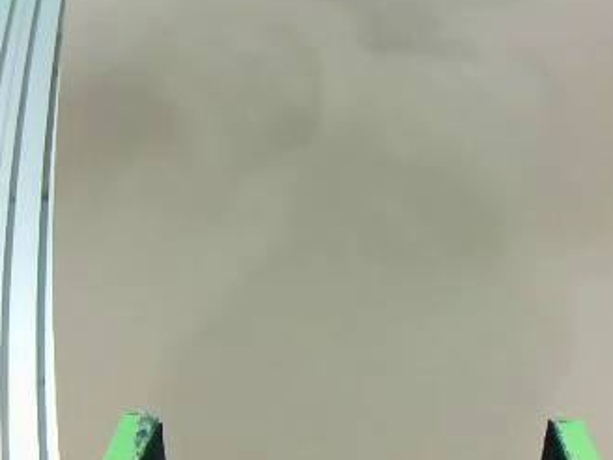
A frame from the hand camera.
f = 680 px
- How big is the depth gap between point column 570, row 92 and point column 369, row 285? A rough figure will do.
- Approximately 105 millimeters
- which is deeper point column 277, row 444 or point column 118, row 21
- Point column 118, row 21
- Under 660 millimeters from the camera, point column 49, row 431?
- Yep
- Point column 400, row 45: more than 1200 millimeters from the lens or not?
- Nope
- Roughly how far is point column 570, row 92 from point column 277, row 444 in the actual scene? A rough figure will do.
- Approximately 348 millimeters
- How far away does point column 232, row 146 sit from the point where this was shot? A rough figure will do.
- Approximately 429 millimeters
